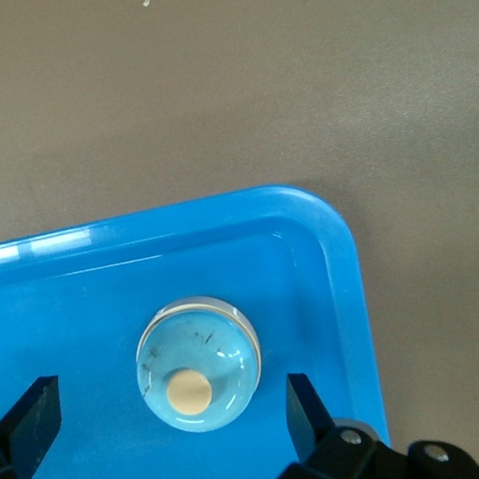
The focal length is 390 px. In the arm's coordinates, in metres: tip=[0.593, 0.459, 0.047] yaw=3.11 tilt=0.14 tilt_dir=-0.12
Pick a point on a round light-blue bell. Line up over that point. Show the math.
Round light-blue bell: at (197, 363)
Spot straight below the gripper: (173, 379)
Gap right in the image: about 0.010 m
Gap up in the image: about 0.005 m
Image right, in the arm's axes = (cos(yaw), sin(yaw)) = (cos(3.11), sin(3.11)) = (-1.000, 0.032)
Image up, in the arm's axes = (-sin(yaw), cos(yaw)) = (-0.032, -1.000)
Move = gap right * image right + gap up * image up = 0.010 * (-1.000, 0.032) + 0.005 * (-0.032, -1.000) = (-0.010, -0.005) m
New position = tip + move = (0.593, 0.459) + (-0.010, -0.005) = (0.583, 0.454) m
Distance to move = sqrt((-0.010)^2 + (-0.005)^2) = 0.011 m
Lined up already (within 0.02 m)? 0.011 < 0.02, so yes
